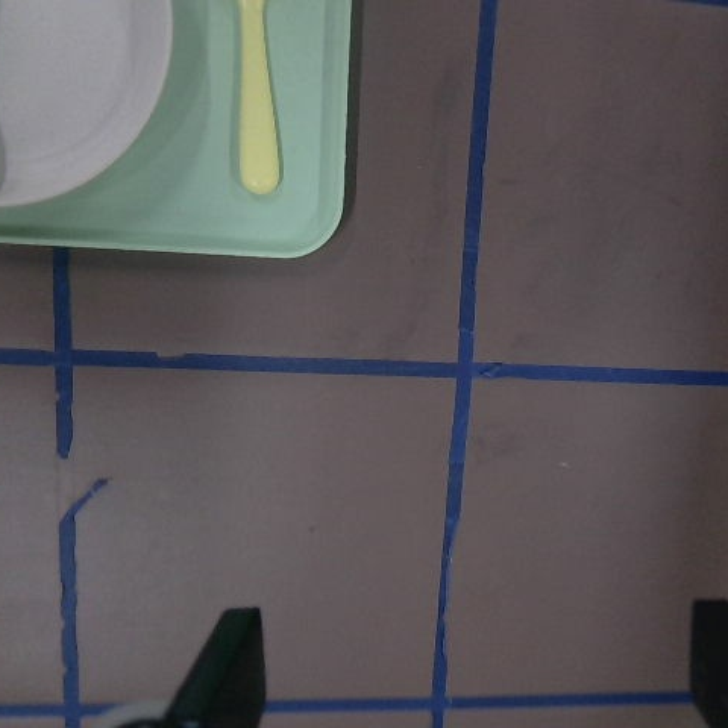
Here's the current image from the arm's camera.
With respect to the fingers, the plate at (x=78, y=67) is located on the left.
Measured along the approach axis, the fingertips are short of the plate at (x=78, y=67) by 252 millimeters.
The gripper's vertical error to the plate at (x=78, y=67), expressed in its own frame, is 200 millimeters up.
